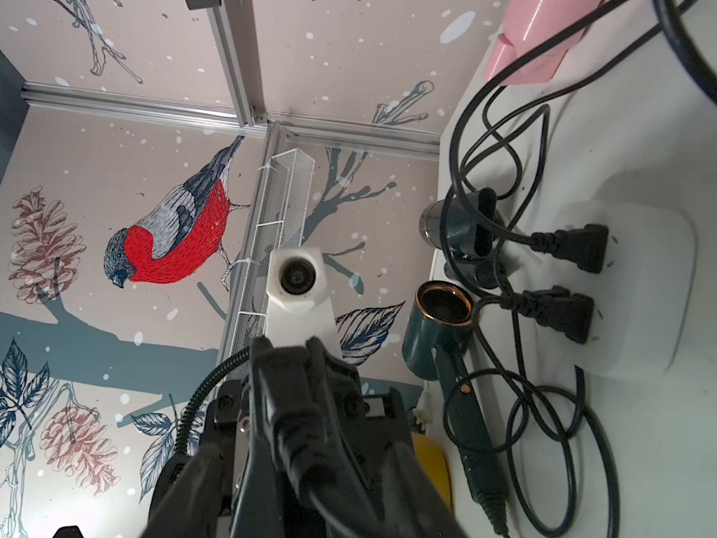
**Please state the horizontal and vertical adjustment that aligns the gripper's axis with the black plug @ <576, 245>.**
Right 16.5 cm; down 2.3 cm

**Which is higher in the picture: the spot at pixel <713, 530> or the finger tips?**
The finger tips

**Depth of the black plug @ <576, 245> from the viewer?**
24.0 cm

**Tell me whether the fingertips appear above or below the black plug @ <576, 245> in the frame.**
Below

